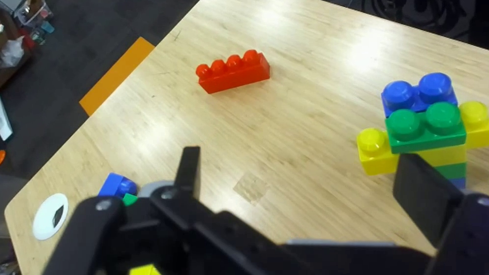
Q: If the image were cropped to keep only x < width / 2, would the blue top block at (403,96) be cut out?
A: Yes.
Q: To drag the blue top block at (403,96) away from the centre of the photo, which way should it be pulled, right or left?
A: Right.
